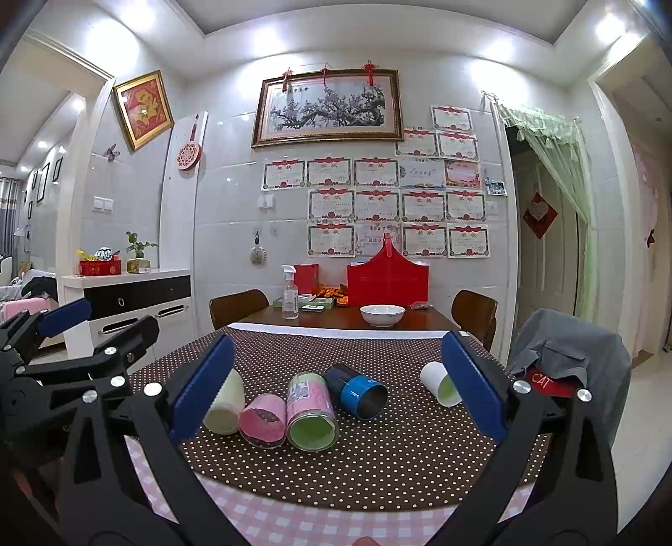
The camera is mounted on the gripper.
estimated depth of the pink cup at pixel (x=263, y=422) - 287 millimetres
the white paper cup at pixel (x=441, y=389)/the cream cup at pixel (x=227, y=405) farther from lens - The white paper cup
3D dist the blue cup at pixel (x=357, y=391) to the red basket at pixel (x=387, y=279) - 945 millimetres
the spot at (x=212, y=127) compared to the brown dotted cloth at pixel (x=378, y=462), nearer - The brown dotted cloth at pixel (x=378, y=462)
